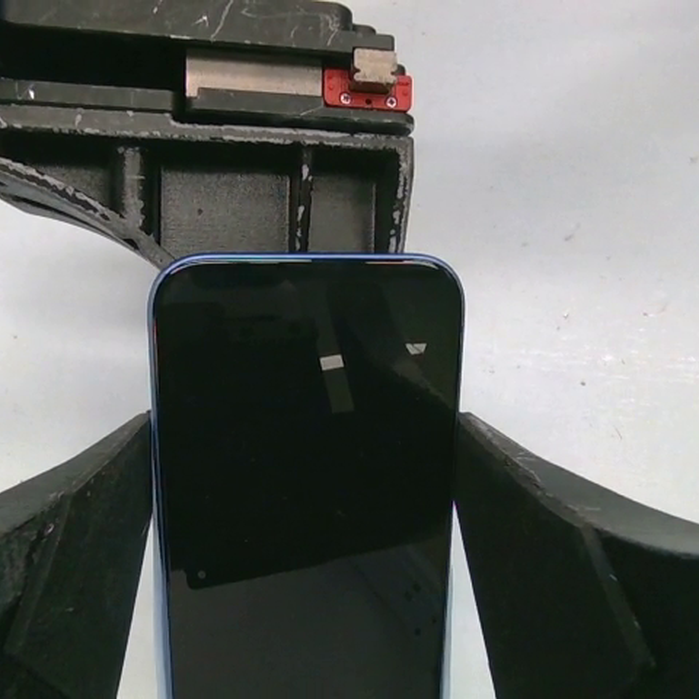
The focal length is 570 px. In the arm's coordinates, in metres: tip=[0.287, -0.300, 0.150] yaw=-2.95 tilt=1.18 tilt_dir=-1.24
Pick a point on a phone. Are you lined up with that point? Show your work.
Phone: at (306, 372)
Spot straight below the gripper: (306, 421)
Error right in the picture: about 0.008 m
Error up in the picture: about 0.007 m
Picture right, in the arm's axes = (cos(yaw), sin(yaw)) = (cos(-2.95), sin(-2.95)) = (-0.982, -0.190)
Picture up, in the arm's axes = (-sin(yaw), cos(yaw)) = (0.190, -0.982)
Move = error right * picture right + error up * picture up = 0.008 * (-0.982, -0.190) + 0.007 * (0.190, -0.982) = (-0.007, -0.008) m
New position = tip + move = (0.287, -0.300) + (-0.007, -0.008) = (0.280, -0.308) m
Length of the move = sqrt((-0.007)^2 + (-0.008)^2) = 0.011 m
Lined up (within 0.02 m)? 0.011 < 0.02, so yes
